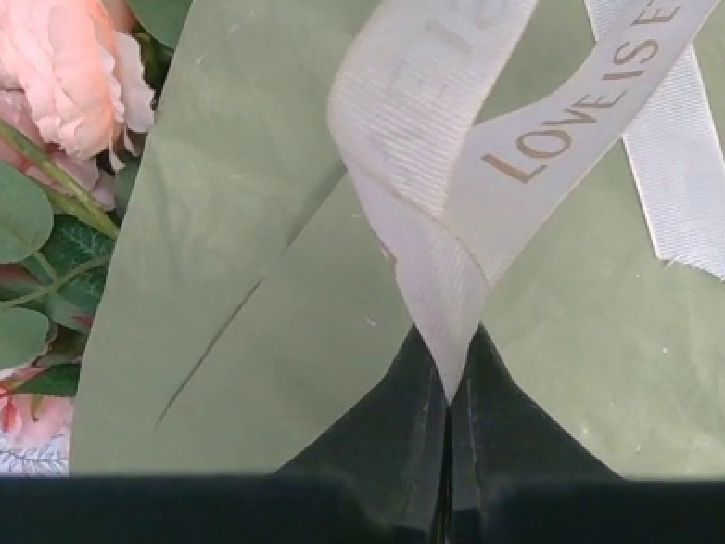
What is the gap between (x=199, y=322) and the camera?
0.246 m

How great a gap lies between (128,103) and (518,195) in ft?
0.469

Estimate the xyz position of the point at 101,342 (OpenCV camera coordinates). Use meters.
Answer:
(-0.077, 0.021, 0.251)

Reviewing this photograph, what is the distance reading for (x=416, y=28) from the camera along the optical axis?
111mm

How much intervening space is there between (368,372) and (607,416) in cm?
7.1

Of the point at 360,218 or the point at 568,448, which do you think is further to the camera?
the point at 360,218

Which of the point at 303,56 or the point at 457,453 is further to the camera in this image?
the point at 303,56

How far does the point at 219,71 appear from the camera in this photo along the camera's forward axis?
0.230 m

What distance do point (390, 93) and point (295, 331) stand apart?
0.135 m

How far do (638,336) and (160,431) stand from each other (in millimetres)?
148

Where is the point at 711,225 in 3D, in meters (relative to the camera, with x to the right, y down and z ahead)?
(0.095, -0.012, 0.207)

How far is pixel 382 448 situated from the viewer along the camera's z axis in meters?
0.086

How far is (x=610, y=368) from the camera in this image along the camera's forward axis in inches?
8.77

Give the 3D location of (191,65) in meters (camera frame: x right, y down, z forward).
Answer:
(-0.047, -0.058, 0.230)

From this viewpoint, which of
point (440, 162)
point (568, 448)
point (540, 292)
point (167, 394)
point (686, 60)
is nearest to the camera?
point (568, 448)

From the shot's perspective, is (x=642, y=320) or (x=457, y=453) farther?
(x=642, y=320)

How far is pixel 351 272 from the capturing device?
23.4 centimetres

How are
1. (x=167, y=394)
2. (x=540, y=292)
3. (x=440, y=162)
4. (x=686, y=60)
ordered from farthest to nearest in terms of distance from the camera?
(x=167, y=394) > (x=540, y=292) > (x=686, y=60) > (x=440, y=162)

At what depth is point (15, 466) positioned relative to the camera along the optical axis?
1.231 ft

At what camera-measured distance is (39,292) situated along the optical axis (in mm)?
248

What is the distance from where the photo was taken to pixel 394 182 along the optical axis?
0.117 m

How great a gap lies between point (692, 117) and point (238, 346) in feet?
0.476

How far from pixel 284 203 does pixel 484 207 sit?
12.1 cm
